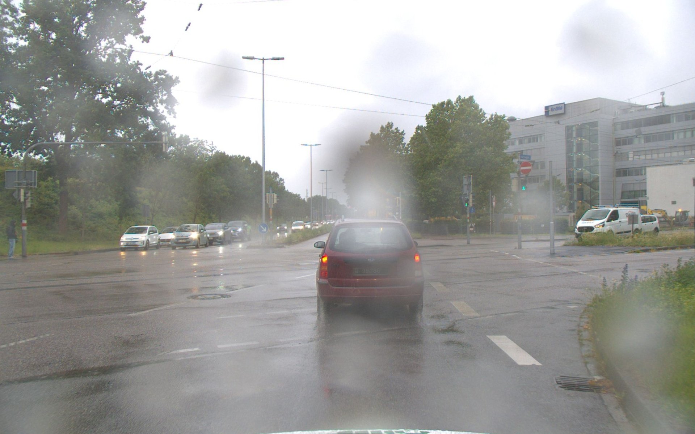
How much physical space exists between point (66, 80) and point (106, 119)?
424cm

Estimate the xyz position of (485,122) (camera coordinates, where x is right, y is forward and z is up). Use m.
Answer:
(15.74, 69.31, 10.34)

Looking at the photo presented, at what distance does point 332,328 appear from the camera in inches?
320

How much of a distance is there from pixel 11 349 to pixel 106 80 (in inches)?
1810

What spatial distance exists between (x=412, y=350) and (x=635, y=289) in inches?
131

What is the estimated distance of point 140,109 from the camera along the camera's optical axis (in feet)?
171

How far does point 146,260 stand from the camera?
22.8 metres

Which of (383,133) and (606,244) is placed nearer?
(606,244)

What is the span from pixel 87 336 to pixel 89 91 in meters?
47.1

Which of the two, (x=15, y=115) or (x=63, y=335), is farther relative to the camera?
(x=15, y=115)

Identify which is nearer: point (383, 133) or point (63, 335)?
point (63, 335)

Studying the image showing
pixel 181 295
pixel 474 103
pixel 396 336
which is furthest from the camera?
pixel 474 103

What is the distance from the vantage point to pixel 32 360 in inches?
262

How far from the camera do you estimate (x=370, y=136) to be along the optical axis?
75237 millimetres

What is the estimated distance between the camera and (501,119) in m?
68.5

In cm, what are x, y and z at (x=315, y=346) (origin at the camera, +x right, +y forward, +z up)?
(-52, 798, -173)

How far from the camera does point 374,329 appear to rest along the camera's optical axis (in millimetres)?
8094

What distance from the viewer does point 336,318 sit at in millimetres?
8140

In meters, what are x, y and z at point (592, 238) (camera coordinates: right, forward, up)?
(12.09, 29.59, -1.19)

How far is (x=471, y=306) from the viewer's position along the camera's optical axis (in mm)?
9946

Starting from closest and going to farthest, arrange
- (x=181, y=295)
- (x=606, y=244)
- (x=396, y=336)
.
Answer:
(x=396, y=336) < (x=181, y=295) < (x=606, y=244)

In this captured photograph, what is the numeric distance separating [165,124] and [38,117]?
10.1 meters

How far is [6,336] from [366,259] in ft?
16.4
